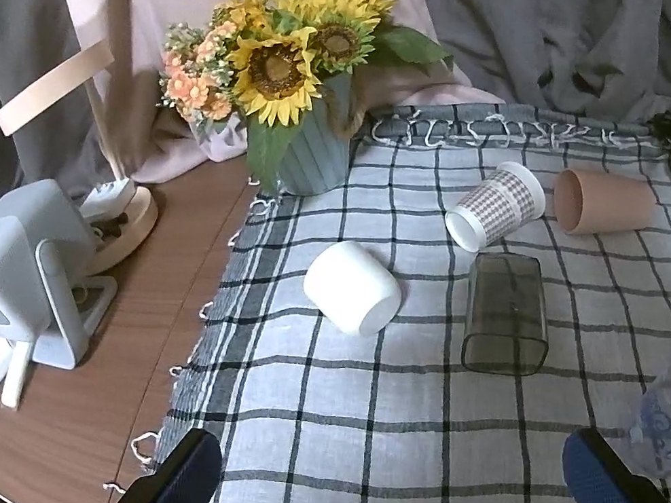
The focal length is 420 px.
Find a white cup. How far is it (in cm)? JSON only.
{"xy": [346, 283], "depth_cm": 34.0}
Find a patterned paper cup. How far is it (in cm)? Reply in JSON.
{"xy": [507, 200], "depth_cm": 39.9}
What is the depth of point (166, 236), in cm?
52.0
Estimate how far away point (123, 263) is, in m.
0.50
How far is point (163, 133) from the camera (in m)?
0.63
